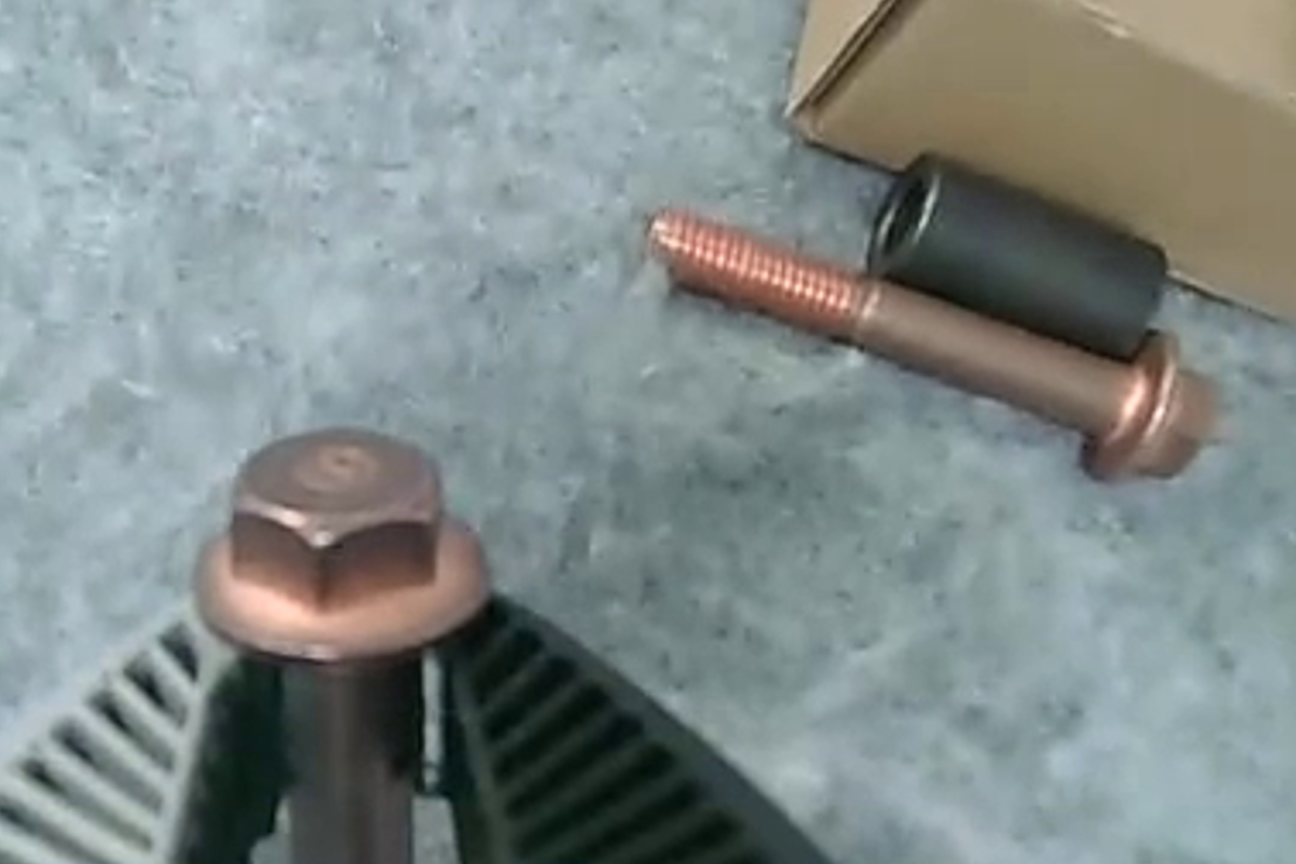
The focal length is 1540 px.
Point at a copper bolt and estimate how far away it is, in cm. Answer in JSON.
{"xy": [1140, 413], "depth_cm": 18.8}
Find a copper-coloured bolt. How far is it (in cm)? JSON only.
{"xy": [337, 574], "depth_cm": 11.3}
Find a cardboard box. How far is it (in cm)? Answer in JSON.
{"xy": [1122, 70], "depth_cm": 18.7}
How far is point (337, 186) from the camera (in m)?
0.188
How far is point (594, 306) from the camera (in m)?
0.189
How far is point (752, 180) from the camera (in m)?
0.202
